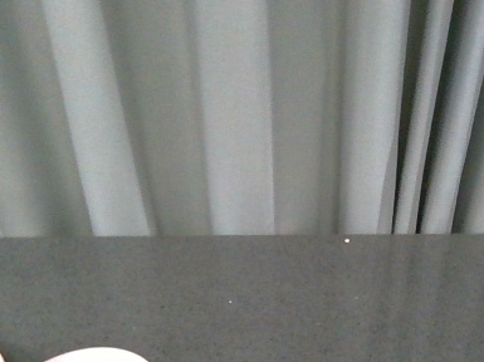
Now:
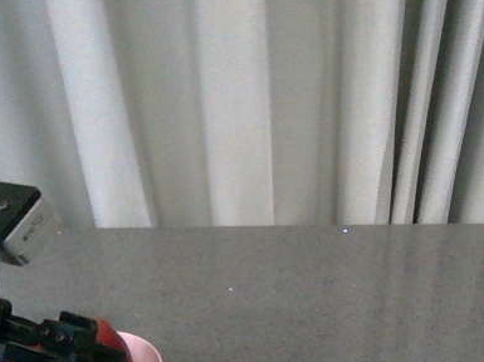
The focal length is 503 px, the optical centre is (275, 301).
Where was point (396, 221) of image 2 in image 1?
[399, 231]
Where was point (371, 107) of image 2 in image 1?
[374, 116]
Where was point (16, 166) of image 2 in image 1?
[13, 173]
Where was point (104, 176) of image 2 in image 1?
[103, 184]
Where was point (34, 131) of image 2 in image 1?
[31, 138]
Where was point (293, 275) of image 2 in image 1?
[294, 287]
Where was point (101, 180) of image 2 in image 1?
[99, 188]
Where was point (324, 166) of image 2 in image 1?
[326, 175]
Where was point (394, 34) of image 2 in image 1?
[398, 42]
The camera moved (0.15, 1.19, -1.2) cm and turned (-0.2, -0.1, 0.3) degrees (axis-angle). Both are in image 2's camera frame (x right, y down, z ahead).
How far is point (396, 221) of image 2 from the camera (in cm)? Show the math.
Match in image 1: (399, 231)
Lens distortion: small
Corrected for the turn = (399, 231) rotated by (0.2, 0.1, -0.3) degrees = (400, 229)
Parallax in y = 229 - 221 = 8 px, too small to triangulate
Depth ~ 72.1 cm
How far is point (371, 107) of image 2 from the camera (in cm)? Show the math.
Match in image 1: (374, 116)
Lens distortion: small
Corrected for the turn = (374, 116) rotated by (0.2, 0.1, -0.3) degrees = (374, 113)
Parallax in y = 113 - 107 = 6 px, too small to triangulate
Depth ~ 61.1 cm
